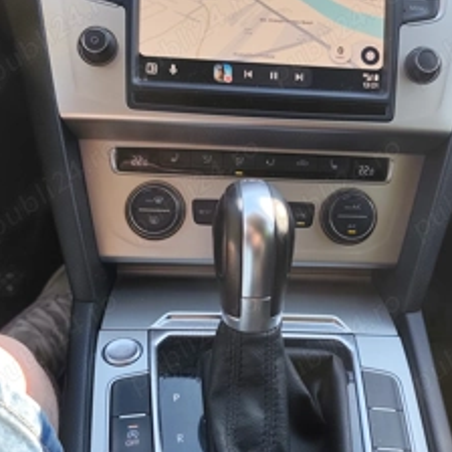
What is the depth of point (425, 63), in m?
0.374
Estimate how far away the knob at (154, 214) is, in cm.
38.4
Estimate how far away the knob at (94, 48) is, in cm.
36.4
